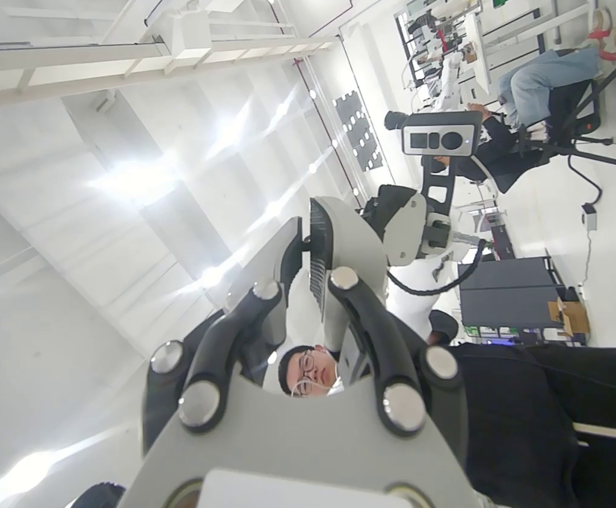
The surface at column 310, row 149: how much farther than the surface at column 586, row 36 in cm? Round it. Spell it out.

Five hundred twenty-six centimetres.

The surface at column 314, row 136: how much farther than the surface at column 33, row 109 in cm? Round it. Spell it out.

Three hundred fifty-four centimetres.

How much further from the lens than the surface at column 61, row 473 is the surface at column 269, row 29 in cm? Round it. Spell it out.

Two hundred two centimetres.

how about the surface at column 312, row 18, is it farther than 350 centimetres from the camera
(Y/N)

Y.

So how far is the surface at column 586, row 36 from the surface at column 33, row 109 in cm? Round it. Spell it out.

Six hundred six centimetres.

